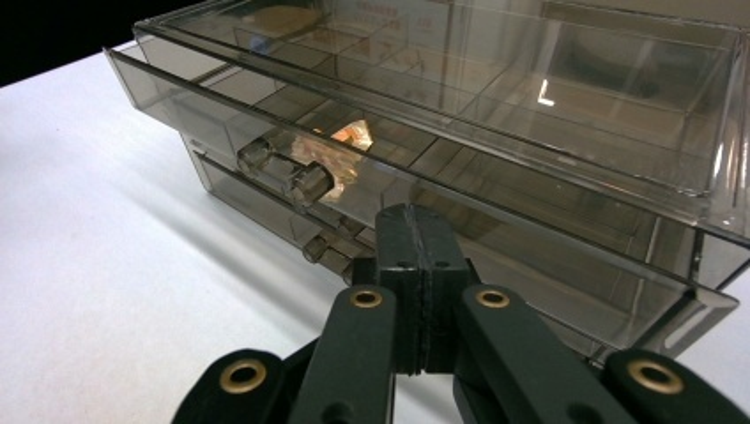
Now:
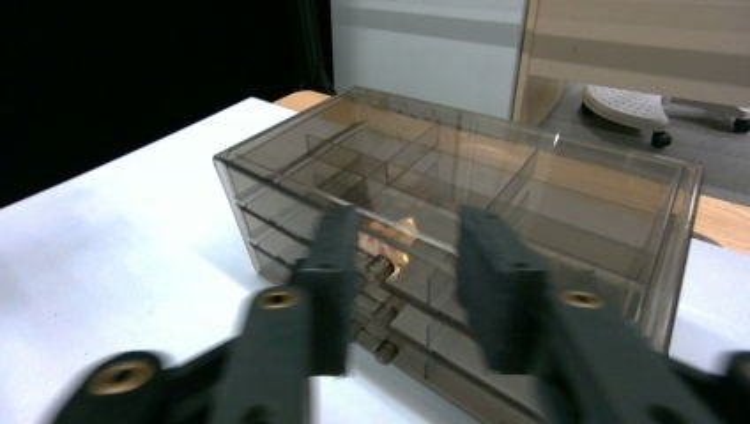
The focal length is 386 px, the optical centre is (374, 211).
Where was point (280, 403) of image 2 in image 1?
on the gripper
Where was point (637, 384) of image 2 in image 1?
on the gripper
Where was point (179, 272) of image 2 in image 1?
[113, 193]
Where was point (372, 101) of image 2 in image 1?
out of view
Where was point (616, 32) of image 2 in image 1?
out of view
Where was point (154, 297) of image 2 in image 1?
[81, 219]
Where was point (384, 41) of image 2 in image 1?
out of view
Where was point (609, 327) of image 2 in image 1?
on the gripper
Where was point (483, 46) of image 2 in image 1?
out of view
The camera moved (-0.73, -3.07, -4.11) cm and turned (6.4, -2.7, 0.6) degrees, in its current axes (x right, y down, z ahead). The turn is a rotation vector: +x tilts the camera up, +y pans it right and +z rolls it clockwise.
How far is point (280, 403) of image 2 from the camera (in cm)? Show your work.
Match in image 1: it moves with the camera, so can't triangulate
Depth by eye ≈ 4.8 cm
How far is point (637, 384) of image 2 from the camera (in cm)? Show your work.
Match in image 1: it moves with the camera, so can't triangulate
Depth by eye ≈ 5.0 cm
